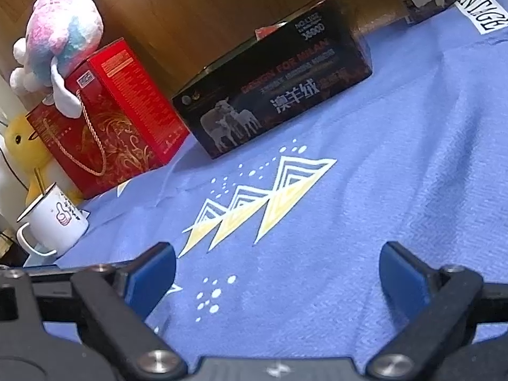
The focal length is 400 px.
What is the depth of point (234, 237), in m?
0.255
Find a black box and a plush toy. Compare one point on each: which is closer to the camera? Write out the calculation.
Black box: pixel (311, 58), depth ≈ 32.3 cm
Plush toy: pixel (66, 24), depth ≈ 49.6 cm
Compare the depths: 32.3 < 49.6
Closer: black box
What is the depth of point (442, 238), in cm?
14.5
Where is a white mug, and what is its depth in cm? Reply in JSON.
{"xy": [57, 224], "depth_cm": 49.1}
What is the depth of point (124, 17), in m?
0.564
